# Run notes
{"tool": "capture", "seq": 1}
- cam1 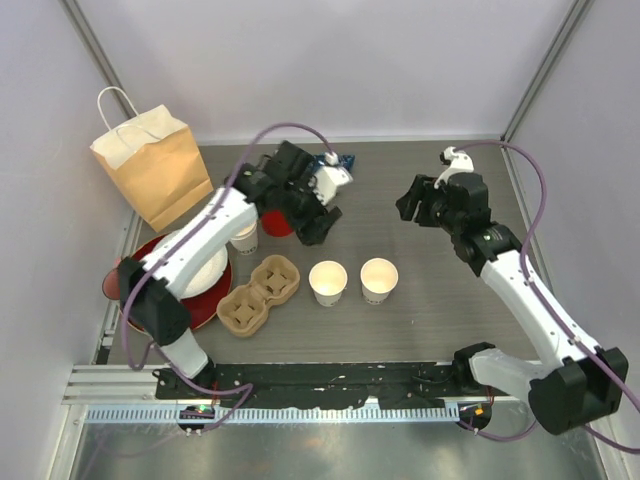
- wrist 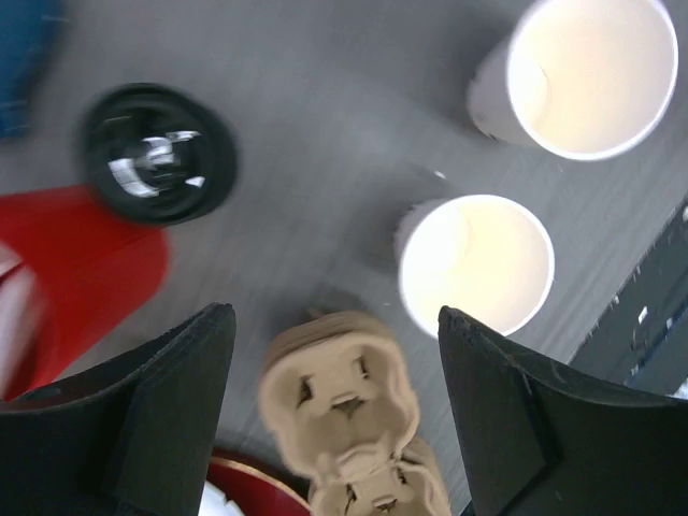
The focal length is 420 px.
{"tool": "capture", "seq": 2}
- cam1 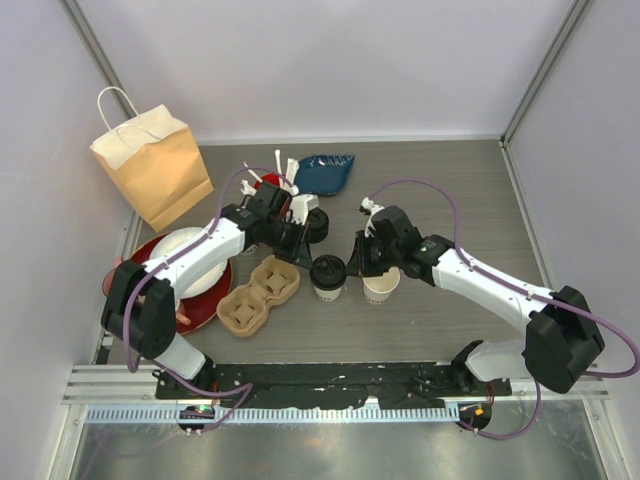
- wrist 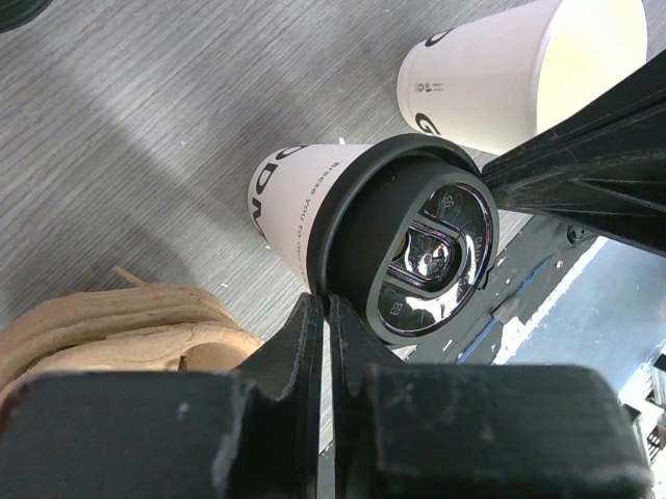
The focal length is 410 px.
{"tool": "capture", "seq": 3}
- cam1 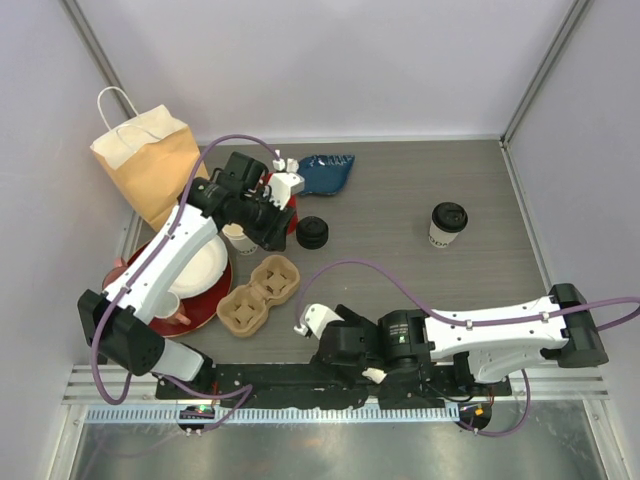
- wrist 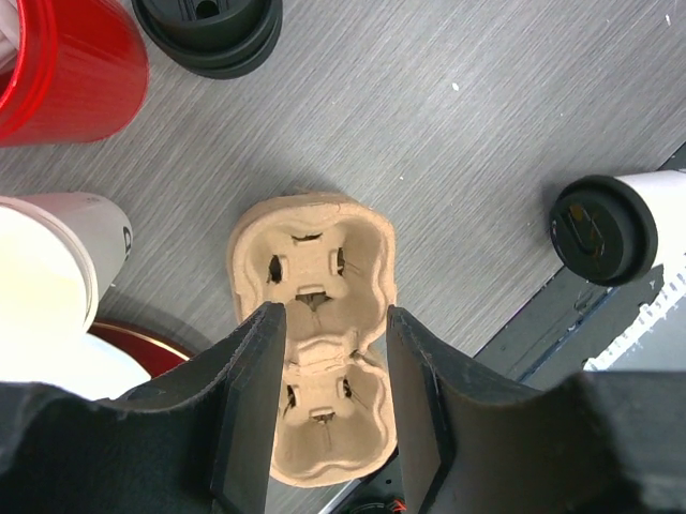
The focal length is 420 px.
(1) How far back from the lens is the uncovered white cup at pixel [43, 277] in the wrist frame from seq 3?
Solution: 19.5cm
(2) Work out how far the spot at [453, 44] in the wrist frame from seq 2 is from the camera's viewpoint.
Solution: 22.0cm
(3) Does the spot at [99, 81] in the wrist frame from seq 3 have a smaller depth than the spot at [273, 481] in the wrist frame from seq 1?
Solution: Yes
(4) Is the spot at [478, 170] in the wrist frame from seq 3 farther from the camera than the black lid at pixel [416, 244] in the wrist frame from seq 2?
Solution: Yes
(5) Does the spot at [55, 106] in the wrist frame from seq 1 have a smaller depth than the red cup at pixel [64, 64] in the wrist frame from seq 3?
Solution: No
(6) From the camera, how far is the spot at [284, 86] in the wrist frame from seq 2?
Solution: 22.7cm
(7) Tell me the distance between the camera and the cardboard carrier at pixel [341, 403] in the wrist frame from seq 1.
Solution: 33.7cm
